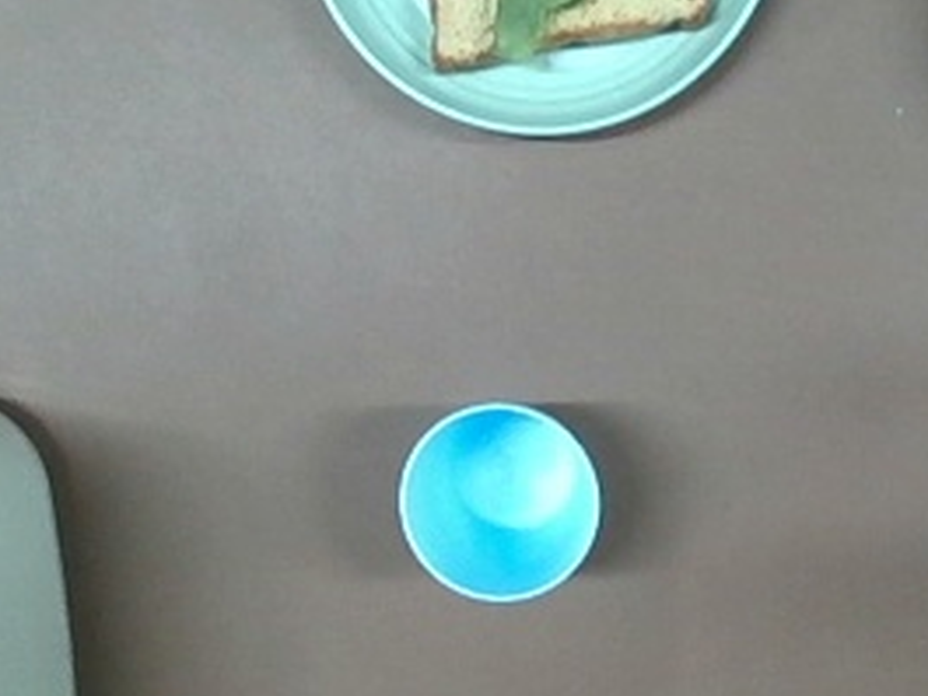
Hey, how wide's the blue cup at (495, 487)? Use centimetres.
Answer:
8.3 centimetres
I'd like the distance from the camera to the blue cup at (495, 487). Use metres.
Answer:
0.597 metres
